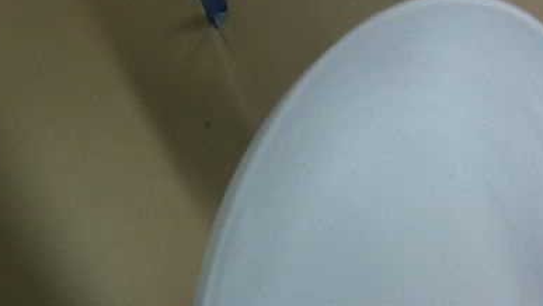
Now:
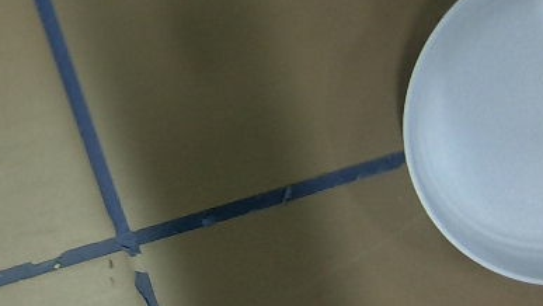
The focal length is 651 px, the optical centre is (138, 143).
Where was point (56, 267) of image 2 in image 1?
out of view
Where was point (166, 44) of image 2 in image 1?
out of view
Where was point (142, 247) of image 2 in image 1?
out of view
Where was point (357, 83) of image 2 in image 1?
[116, 236]
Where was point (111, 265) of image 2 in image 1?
out of view
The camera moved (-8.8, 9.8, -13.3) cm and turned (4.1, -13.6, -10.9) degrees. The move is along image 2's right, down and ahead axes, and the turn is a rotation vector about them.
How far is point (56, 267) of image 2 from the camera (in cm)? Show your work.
In image 1: out of view, so can't triangulate
Depth by eye ≈ 41.6 cm
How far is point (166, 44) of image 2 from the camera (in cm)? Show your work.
In image 1: out of view, so can't triangulate
Depth by eye ≈ 39.3 cm
